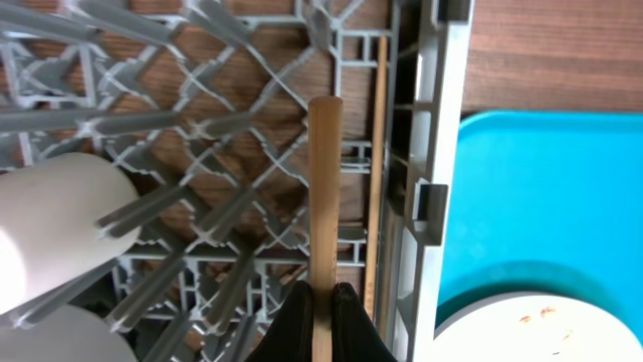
Can you tell how far the point at (x=29, y=100) is from the camera?
A: 8.7 inches
B: 16.6 inches
C: 2.4 inches
D: 4.6 inches
A
Is the point at (x=547, y=311) more remote from the camera than the point at (x=225, y=318)?
A: Yes
B: No
A
How far is the point at (x=512, y=192) away from the point at (x=362, y=117)?
A: 3.2 inches
B: 2.0 inches
C: 5.1 inches
D: 8.2 inches
C
